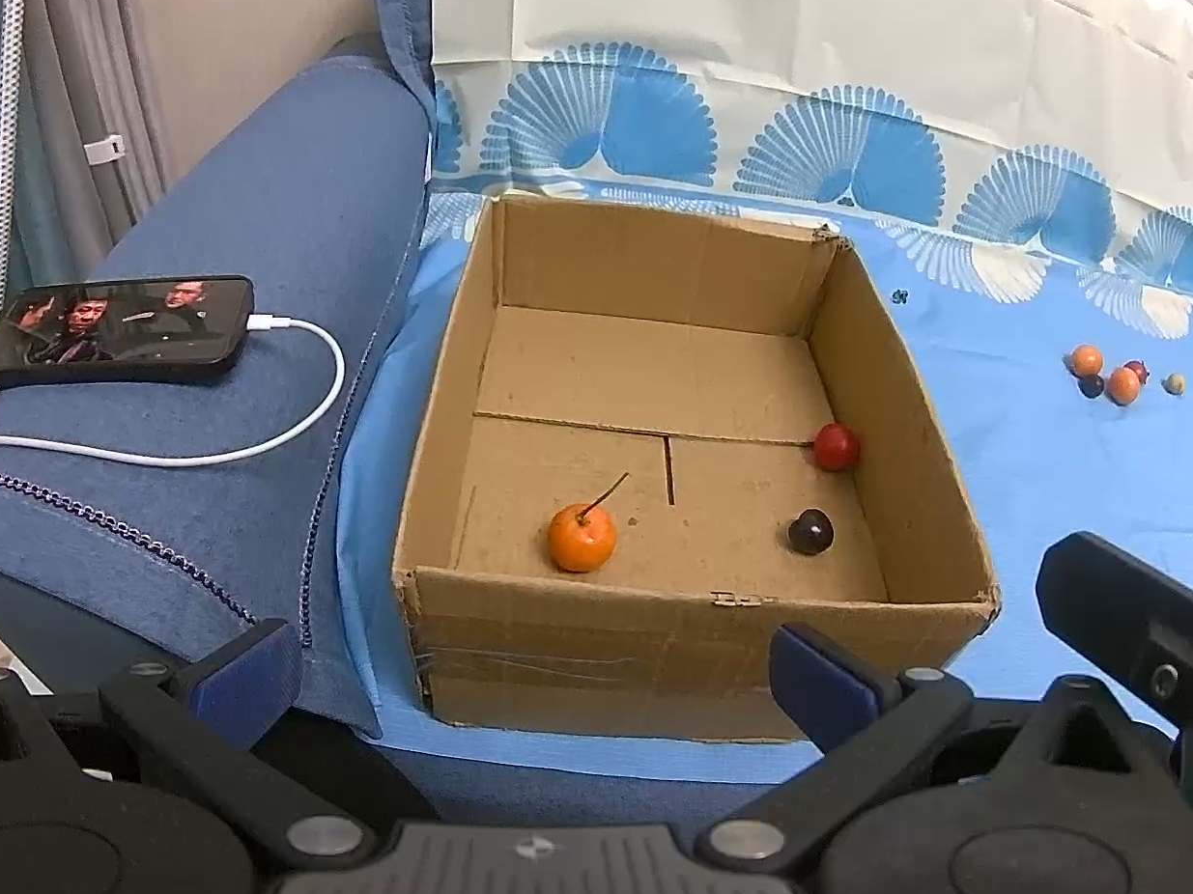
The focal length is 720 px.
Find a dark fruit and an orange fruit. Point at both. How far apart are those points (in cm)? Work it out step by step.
Dark fruit: at (809, 530), depth ≈ 42.1 cm
Orange fruit: at (583, 539), depth ≈ 40.2 cm
Gap across the image ≈ 14.1 cm
Depth gap = 42.1 - 40.2 = 1.9 cm
Distance = √(gap across the image² + depth gap²) = √(14.1² + 1.9²) = 14.2 cm
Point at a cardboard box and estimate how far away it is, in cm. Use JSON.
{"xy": [680, 350], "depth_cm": 56.8}
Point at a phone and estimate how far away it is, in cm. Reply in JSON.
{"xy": [175, 329], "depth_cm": 33.9}
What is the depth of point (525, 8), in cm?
66.3
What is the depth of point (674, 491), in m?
0.47
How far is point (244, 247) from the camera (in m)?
0.43
